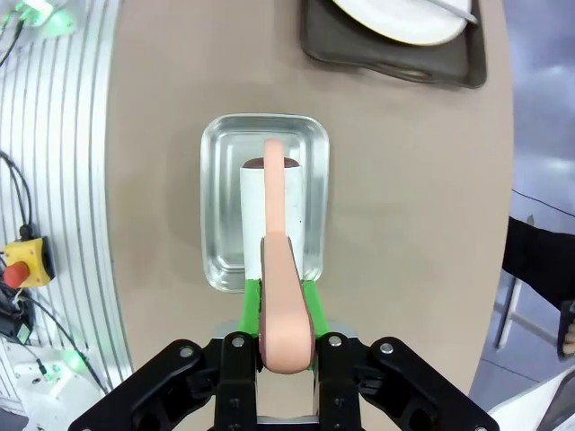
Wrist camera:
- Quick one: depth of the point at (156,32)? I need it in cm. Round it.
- The point at (156,32) sits about 32 centimetres away.
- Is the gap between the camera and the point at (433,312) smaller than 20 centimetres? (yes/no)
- no
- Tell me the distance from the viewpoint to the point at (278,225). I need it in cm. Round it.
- Its depth is about 18 centimetres.
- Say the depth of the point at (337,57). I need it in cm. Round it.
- The point at (337,57) sits about 35 centimetres away.
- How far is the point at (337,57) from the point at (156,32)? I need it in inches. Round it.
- Roughly 9 inches in a straight line.
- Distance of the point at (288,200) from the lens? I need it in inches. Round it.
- Maybe 8 inches.
